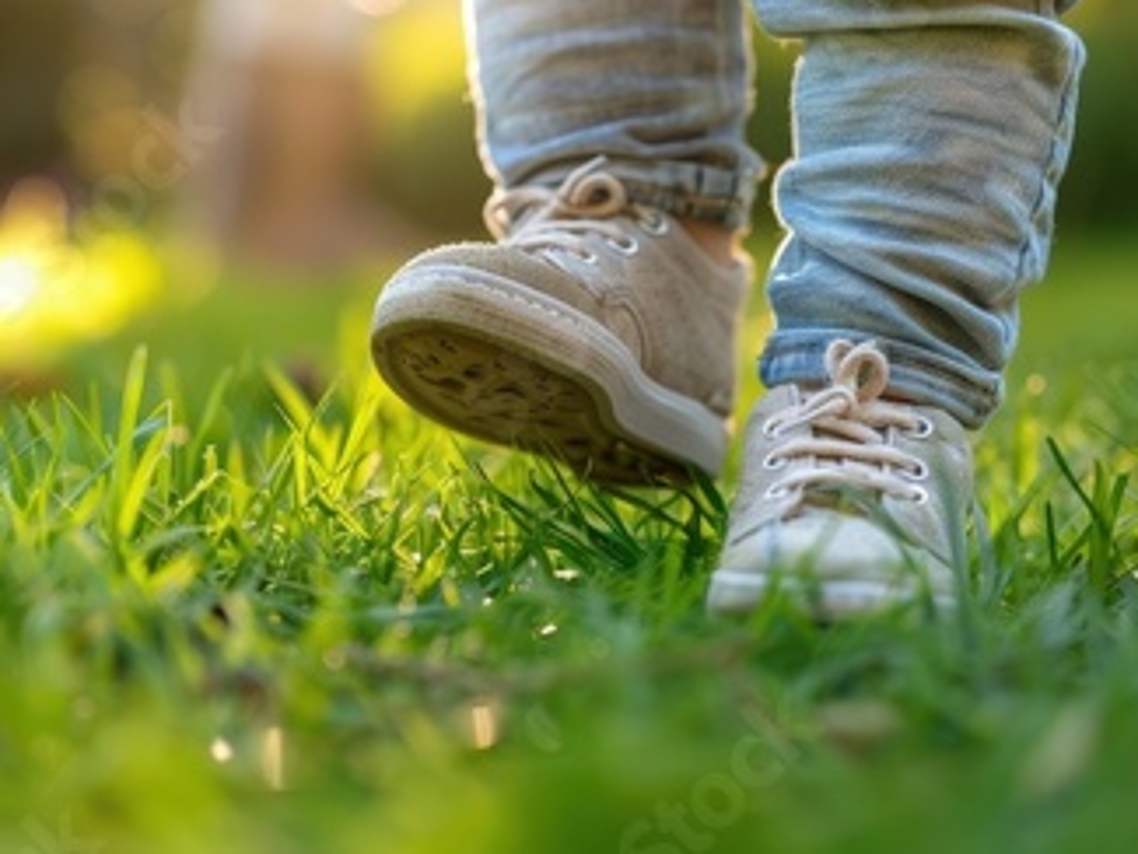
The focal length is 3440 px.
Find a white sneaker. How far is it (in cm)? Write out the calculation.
Pixel: (572, 334)
Edge pixels: (379, 299), (737, 369)
Apparent size = sqrt((737 - 379)^2 + (369 - 299)^2) = 365 px
Actual size: about 12.7 cm
Distance = focal length * actual size / apparent size = 3440 * 12.7 / 365 = 119.7 cm
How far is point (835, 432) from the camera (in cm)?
110.6
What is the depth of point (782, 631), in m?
0.994
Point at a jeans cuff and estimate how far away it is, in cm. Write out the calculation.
Pixel: (681, 190)
Edge pixels: (540, 173), (754, 201)
Apparent size = sqrt((754 - 540)^2 + (201 - 173)^2) = 216 px
Actual size: about 8.0 cm
Distance = focal length * actual size / apparent size = 3440 * 8.0 / 216 = 127.4 cm
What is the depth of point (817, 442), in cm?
109.2
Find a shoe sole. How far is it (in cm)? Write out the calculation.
Pixel: (537, 379)
Edge pixels: (379, 306), (719, 463)
Apparent size = sqrt((719 - 379)^2 + (463 - 306)^2) = 374 px
Actual size: about 12.8 cm
Distance = focal length * actual size / apparent size = 3440 * 12.8 / 374 = 117.7 cm
